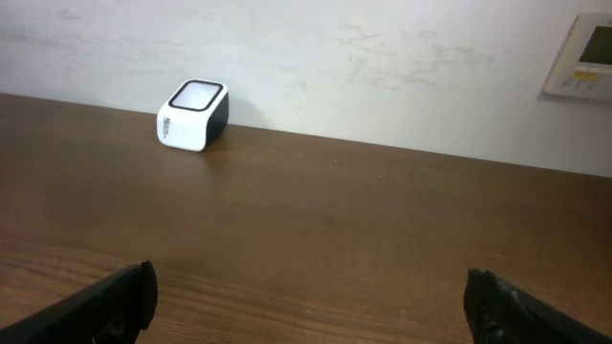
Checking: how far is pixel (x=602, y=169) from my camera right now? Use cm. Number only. 57.6
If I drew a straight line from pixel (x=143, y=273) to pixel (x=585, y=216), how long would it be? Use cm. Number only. 59.7
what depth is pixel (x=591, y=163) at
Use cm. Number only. 57.4
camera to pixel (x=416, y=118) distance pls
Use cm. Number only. 58.3
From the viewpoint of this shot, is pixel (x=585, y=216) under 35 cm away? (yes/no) no
